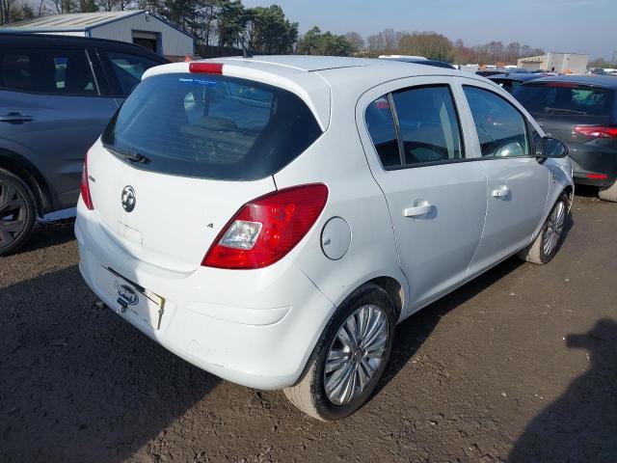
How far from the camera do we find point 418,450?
2.41 m

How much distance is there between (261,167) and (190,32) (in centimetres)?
5255

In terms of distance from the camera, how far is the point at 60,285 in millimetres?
3713

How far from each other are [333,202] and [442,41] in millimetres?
63224

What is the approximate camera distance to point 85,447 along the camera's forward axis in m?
2.30

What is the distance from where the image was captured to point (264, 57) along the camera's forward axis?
9.64 ft

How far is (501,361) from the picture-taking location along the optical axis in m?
3.18

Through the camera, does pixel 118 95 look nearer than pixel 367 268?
No

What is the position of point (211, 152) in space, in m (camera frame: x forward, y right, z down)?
(2.24, -0.43, -0.34)

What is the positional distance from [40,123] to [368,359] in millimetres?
3274

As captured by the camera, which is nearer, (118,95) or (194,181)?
(194,181)

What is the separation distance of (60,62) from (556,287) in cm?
466

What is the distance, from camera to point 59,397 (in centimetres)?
260

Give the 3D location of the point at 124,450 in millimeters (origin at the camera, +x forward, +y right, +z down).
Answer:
(2303, -827, 988)

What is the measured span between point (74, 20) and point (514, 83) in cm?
3282

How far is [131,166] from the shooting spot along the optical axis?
2422 millimetres

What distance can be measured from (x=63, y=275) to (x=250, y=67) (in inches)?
94.4

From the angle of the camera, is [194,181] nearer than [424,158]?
Yes

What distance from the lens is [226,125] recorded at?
236 cm

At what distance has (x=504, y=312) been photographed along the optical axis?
381cm

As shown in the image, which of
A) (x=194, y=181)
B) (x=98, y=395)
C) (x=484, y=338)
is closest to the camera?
(x=194, y=181)

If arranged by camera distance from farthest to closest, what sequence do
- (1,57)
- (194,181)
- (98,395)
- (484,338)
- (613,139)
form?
(613,139) > (1,57) > (484,338) > (98,395) > (194,181)

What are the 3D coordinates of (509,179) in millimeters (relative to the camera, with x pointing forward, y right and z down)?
(3459, 1360, -349)
